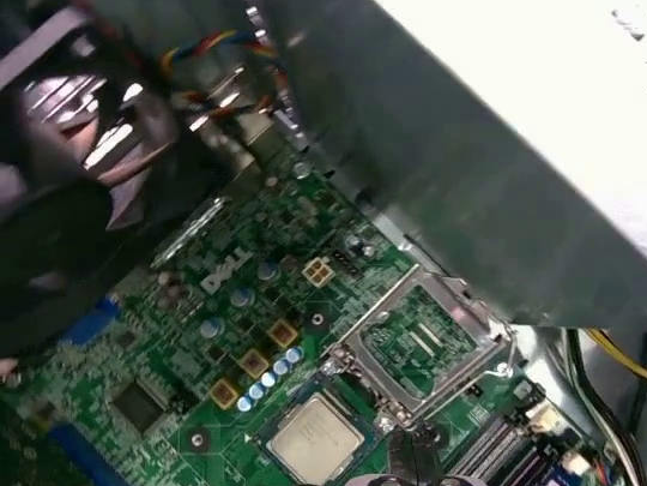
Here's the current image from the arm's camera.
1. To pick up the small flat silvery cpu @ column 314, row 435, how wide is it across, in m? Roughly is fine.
0.03 m, roughly.
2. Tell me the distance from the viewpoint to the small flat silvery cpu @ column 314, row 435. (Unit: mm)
About 207 mm from the camera.
